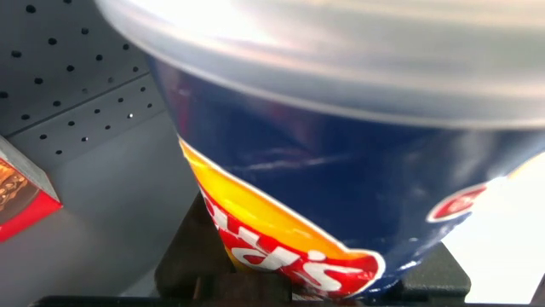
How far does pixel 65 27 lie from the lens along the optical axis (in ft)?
0.646

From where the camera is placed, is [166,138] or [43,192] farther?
[166,138]

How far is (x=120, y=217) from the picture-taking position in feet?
0.768

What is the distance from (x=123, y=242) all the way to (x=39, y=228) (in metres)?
0.067

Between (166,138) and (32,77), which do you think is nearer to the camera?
(32,77)

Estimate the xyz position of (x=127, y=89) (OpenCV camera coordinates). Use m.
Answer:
(-0.136, -0.063, 0.260)

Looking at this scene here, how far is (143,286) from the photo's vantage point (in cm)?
20.5

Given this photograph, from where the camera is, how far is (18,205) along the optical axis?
205 millimetres

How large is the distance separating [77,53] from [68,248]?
0.151 m

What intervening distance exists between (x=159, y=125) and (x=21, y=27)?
0.132 m

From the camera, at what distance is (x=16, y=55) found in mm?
190

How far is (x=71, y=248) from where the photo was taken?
0.214 metres

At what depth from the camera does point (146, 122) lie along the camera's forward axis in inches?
11.61

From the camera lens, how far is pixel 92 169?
0.256 m

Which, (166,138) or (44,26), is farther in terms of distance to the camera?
(166,138)

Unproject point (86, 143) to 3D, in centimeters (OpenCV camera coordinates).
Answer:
(-17.6, -1.3, 26.1)

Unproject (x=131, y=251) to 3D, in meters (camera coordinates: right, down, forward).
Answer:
(-0.112, 0.075, 0.219)

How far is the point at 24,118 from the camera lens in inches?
8.44

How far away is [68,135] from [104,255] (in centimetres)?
11.2

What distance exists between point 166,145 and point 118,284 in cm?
13.1

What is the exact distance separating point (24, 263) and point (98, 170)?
8.8 cm
